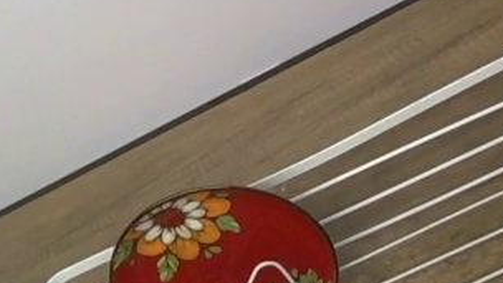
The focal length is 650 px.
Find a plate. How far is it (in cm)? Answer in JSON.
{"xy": [199, 244], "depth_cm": 45.4}
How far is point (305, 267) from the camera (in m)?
0.462
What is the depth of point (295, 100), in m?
0.694
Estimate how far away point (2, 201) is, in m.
0.786
